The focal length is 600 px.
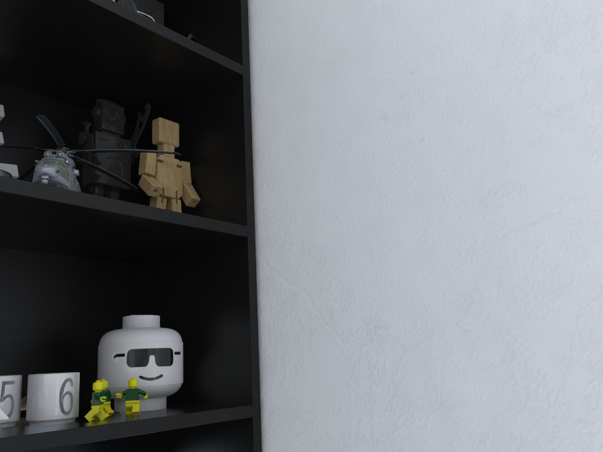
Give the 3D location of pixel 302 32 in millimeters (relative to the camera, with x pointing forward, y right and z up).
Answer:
(1060, 2, 344)

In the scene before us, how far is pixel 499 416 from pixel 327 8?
2.32 ft

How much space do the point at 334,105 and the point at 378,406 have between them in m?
0.48

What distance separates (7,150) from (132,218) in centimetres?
37

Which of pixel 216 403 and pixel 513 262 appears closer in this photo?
pixel 513 262

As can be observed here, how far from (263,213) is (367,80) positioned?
29cm

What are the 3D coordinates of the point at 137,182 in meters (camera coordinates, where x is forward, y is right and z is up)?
(1.26, -0.35, 0.09)

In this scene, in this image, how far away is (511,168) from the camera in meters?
0.79

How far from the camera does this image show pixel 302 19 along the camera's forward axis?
107 cm

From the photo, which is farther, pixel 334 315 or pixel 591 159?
pixel 334 315

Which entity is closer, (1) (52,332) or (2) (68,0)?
(2) (68,0)

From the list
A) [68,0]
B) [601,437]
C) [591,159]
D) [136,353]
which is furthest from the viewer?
[136,353]

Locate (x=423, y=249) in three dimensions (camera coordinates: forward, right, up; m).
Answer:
(0.85, 0.17, -0.03)

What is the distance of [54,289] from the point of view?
43.1 inches

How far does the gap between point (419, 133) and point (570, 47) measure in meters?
0.23

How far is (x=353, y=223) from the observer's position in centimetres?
93

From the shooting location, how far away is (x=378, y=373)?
87 centimetres

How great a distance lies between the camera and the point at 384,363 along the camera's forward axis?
87 cm

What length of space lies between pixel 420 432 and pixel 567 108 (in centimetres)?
47

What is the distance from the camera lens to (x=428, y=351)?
0.83 meters

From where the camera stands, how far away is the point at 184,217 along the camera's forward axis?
0.93 m

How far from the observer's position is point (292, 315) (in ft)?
3.23

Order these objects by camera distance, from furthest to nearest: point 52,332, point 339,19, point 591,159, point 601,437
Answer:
point 52,332 → point 339,19 → point 591,159 → point 601,437
